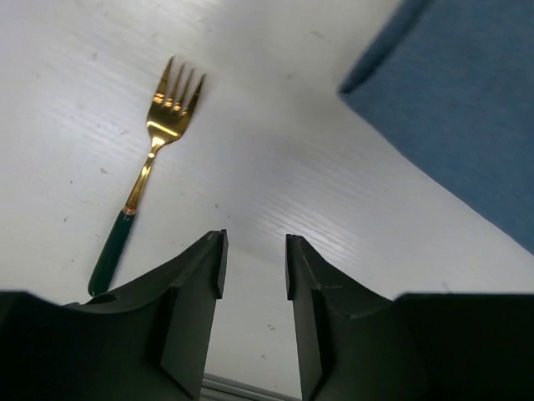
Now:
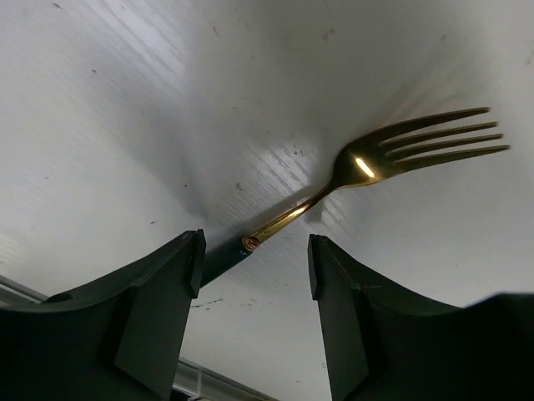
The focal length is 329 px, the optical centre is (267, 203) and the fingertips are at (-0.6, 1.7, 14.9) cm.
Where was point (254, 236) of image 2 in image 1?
[127, 201]
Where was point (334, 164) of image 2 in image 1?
[147, 128]
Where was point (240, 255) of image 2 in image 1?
[126, 221]
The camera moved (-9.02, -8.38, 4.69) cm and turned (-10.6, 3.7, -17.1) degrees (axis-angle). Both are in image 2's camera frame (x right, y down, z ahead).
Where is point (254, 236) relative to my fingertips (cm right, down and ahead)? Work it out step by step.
Match in image 1: (127, 201)
Lens distortion: small
With the camera's turn undone = (127, 201) rotated by (10.6, -3.7, 17.1) degrees = (113, 92)
Shift in y = 92 − 236 = -144 px
Pixels from centre = 92 − 203 = -111 px
Depth = (focal length × move down − pixels from centre × move ahead) ÷ shift = (329 × (-8.38) − (-111) × 4.69) ÷ (-144) = (-2757.02 − (-520.59)) ÷ (-144) = -2236.43 ÷ (-144) = 15.5 cm
Right of the camera = (x − centre x) × depth ÷ focal length = (254 − 267) × 15.5 ÷ 329 = -0.6 cm
Down from the camera = (y − centre y) × depth ÷ focal length = (236 − 203) × 15.5 ÷ 329 = 1.6 cm
From the fingertips = (right, down, depth) − fingertips = (-0.6, 1.6, 15.5) − (-0.6, 1.7, 14.9) = (0.0, -0.1, 0.6) cm
Would the fingertips close on that exact spot? maybe
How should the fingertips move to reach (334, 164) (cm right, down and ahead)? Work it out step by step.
Match in image 1: (147, 128)
Lens distortion: small
With the camera's turn undone = (147, 128) rotated by (10.6, -3.7, 17.1) degrees = (153, 19)
Shift in x = 153 − 334 = -181 px
Pixels from centre = 153 − 267 = -114 px
Depth = (focal length × move right − pixels from centre × move ahead) ÷ shift = (329 × (-9.02) − (-114) × 4.69) ÷ (-181) = (-2967.58 − (-534.66)) ÷ (-181) = -2432.92 ÷ (-181) = 13.4 cm
Right of the camera = (x − centre x) × depth ÷ focal length = (334 − 267) × 13.4 ÷ 329 = 2.7 cm
Down from the camera = (y − centre y) × depth ÷ focal length = (164 − 203) × 13.4 ÷ 329 = -1.6 cm
From the fingertips = (right, down, depth) − fingertips = (2.7, -1.6, 13.4) − (-0.6, 1.7, 14.9) = (3.3, -3.3, -1.5) cm
Would the fingertips close on that exact spot? no
